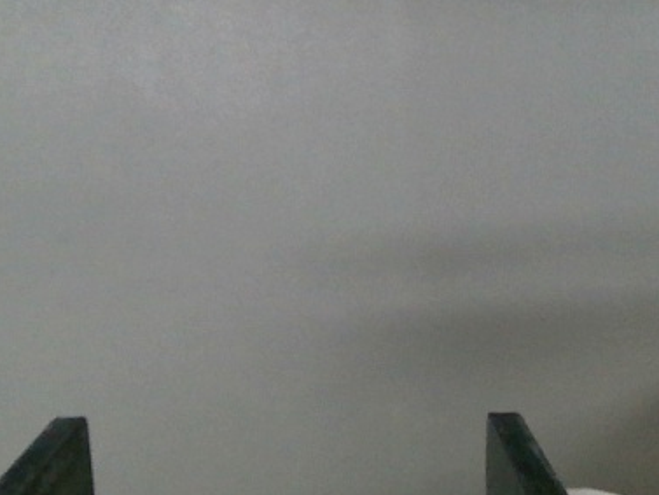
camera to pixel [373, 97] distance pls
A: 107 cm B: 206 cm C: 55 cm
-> C
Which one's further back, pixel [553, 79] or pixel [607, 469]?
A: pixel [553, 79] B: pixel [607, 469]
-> B
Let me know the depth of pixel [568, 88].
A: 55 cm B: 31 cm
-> A
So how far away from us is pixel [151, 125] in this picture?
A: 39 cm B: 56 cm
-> B
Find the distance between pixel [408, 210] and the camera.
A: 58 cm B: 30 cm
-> A
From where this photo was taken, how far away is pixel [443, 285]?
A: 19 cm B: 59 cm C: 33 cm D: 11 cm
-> B
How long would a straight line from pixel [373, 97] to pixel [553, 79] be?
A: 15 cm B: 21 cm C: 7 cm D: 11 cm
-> A
